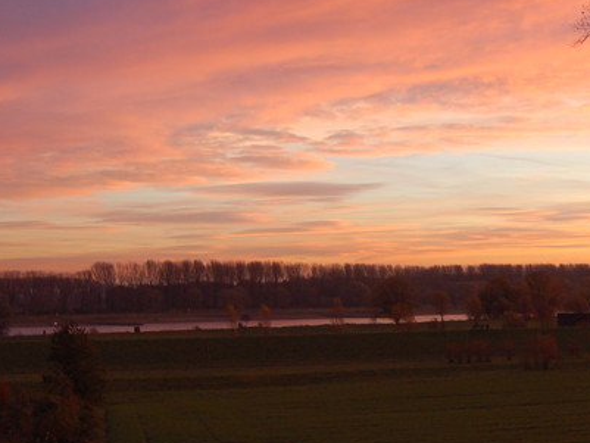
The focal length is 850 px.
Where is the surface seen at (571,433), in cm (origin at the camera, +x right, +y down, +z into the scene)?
(968, 741, 2908)

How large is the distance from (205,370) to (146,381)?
881cm

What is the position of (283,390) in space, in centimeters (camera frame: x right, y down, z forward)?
(-55, 1010, 5187)

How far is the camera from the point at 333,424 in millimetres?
35398

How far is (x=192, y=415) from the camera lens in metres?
41.1

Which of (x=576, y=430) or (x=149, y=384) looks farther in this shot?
(x=149, y=384)

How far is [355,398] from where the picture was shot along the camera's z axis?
45583 millimetres

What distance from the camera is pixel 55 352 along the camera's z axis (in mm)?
43204

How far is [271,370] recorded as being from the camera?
68.3 m

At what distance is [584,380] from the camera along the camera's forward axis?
157ft

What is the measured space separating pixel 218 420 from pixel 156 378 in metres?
25.6

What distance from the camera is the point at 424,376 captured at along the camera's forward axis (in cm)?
5784

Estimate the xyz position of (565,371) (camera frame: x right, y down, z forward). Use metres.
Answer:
(17.76, 9.85, 54.48)

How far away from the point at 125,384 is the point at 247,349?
2037 centimetres

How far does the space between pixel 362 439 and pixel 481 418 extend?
269 inches

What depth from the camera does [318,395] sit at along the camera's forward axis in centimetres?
4801

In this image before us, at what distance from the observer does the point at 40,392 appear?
47.1 m

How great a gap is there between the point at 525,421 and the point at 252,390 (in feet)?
76.0

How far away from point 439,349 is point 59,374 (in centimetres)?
4312
